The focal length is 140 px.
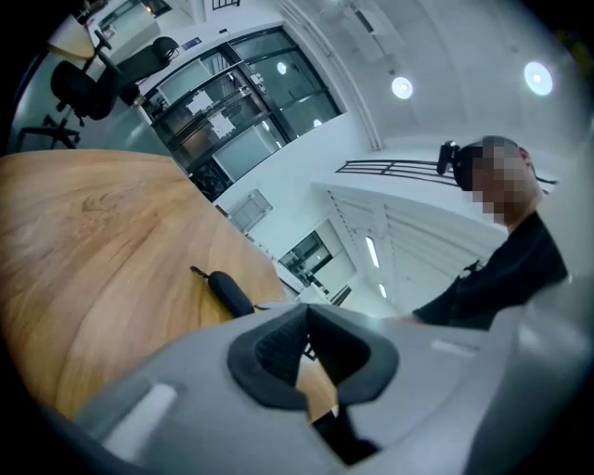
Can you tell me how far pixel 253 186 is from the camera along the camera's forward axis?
9.476 feet

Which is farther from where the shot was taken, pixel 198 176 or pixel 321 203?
pixel 321 203

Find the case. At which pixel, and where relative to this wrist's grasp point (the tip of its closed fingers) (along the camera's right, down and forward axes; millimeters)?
[227,290], offset (-193, 82, 193)

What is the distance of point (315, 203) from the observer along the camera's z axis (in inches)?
138.73

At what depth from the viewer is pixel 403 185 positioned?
1.603 meters

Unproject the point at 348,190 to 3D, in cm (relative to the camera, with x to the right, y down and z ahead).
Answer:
(78.4, -79.4, 235.7)

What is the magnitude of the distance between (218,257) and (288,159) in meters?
3.065

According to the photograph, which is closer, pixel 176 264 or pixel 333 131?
pixel 176 264

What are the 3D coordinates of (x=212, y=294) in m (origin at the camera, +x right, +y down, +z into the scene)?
(-0.232, 0.150, 0.301)

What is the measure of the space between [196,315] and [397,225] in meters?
2.601

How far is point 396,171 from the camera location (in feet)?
6.748

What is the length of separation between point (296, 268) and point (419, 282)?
3.317m

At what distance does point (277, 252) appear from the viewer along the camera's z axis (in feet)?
11.937

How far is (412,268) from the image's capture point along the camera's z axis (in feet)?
7.663

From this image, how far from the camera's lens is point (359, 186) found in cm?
211.7

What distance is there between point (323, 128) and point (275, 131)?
1159mm

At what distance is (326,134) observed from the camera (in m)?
2.964
